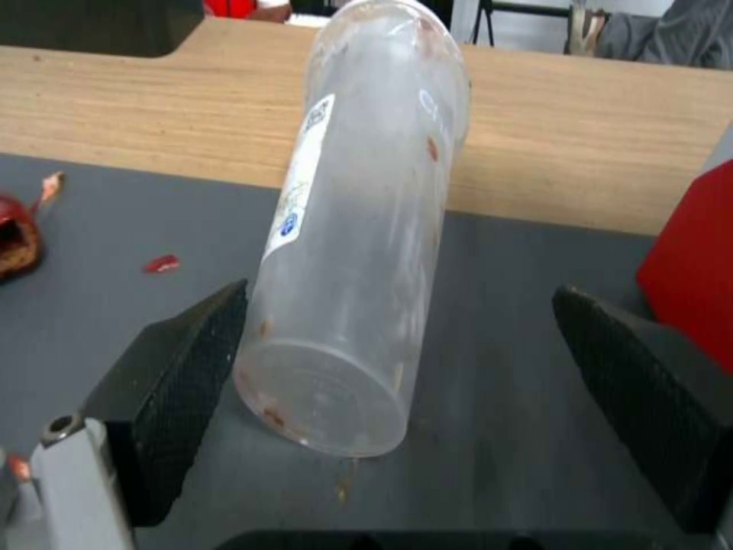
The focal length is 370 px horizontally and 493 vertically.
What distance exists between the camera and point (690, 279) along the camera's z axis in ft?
0.512

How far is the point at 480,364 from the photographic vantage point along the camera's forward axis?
6.54 inches

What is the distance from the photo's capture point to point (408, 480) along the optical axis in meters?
0.136

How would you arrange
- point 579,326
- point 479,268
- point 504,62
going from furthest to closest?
point 504,62, point 479,268, point 579,326

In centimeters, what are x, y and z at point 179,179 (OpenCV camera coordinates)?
(-12.0, -4.7, 23.7)

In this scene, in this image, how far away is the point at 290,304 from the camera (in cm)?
11.0

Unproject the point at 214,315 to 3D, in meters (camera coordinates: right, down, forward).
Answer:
(-0.039, 0.007, 0.095)

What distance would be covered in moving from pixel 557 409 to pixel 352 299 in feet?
0.335

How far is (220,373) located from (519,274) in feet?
0.520

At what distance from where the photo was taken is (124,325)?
0.557ft

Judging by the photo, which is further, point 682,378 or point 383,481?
point 383,481

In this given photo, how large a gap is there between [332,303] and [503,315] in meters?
0.107

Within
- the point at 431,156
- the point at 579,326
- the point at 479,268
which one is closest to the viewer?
the point at 579,326

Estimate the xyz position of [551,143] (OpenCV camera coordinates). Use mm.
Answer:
(142, -77, 286)

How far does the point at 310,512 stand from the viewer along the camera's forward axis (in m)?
0.129

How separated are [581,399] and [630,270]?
8.3 cm

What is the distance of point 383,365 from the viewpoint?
0.360ft

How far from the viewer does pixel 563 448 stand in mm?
146

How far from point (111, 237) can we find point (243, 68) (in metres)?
0.191

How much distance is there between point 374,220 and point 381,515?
76 millimetres

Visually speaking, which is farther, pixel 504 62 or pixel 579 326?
pixel 504 62

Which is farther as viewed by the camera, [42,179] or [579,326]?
[42,179]

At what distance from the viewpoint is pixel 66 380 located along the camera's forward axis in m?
0.153
